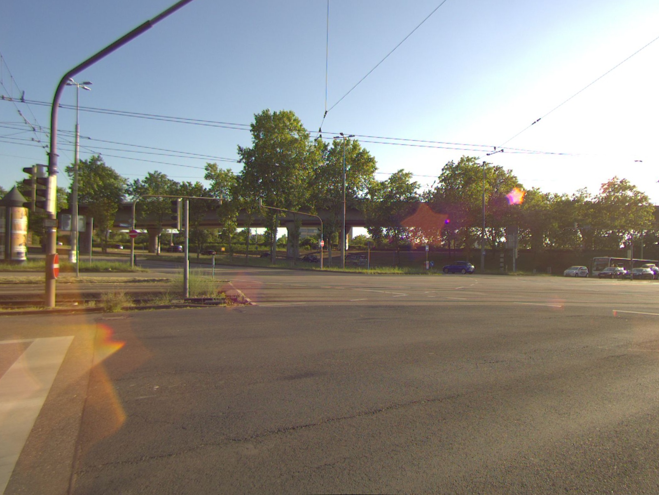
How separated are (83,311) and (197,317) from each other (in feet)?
9.51

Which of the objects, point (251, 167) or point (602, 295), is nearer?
point (602, 295)

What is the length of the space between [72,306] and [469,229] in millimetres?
60922

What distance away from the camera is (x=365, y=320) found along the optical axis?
885cm

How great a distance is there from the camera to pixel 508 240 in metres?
52.3

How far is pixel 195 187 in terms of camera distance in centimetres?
5424

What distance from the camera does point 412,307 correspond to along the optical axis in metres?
11.3

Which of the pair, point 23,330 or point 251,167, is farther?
point 251,167

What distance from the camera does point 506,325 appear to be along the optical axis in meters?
8.53

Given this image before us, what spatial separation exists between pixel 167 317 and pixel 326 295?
611cm

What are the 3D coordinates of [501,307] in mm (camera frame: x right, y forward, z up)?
(5012, 11484, -1688)

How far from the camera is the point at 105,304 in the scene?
10191mm

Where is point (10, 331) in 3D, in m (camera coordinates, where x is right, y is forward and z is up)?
(-5.40, 7.24, -1.37)

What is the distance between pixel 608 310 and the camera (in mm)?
11054

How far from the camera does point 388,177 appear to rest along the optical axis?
7581cm

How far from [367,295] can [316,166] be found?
33.6 metres

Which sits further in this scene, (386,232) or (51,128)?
(386,232)

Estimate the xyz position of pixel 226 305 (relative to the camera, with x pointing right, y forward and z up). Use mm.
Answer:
(-2800, 11248, -1511)

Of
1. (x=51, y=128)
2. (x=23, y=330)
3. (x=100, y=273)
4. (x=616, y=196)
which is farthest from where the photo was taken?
(x=616, y=196)

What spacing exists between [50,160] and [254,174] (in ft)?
120

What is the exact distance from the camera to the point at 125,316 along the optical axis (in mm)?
8946

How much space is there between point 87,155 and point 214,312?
229 ft

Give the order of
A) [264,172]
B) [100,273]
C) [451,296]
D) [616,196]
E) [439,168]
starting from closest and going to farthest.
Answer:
[451,296]
[100,273]
[264,172]
[439,168]
[616,196]
